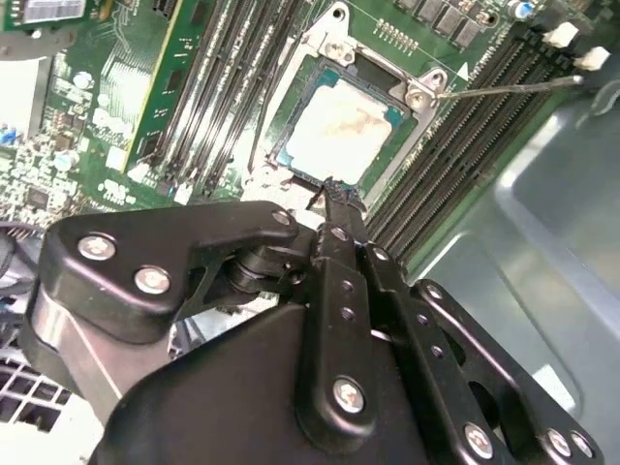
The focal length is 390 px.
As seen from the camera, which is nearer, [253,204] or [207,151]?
[253,204]

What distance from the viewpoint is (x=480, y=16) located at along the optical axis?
169mm

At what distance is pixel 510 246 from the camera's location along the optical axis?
0.188m

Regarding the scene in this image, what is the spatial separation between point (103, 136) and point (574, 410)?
0.237 meters

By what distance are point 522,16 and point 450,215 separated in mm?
104

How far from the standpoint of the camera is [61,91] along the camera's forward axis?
0.185 metres

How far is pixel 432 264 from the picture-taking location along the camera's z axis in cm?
23.7

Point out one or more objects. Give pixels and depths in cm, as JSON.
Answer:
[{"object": "cover", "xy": [324, 54], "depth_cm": 17.3}, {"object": "cpu", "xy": [338, 130], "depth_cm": 18.9}]

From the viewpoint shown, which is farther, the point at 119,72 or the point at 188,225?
the point at 119,72

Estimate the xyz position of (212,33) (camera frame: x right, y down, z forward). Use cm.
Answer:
(-4.3, -8.8, 17.0)

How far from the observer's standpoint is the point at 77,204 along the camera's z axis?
0.717 ft

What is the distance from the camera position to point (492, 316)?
180 mm

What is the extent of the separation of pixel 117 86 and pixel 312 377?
7.05 inches

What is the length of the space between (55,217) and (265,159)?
0.131 m

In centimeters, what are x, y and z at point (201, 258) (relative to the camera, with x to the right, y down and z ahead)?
(-2.4, 0.6, 8.8)

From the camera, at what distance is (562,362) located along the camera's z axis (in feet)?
0.465

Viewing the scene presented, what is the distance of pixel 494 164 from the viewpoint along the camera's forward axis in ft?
0.684

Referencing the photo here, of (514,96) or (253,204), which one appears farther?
(514,96)
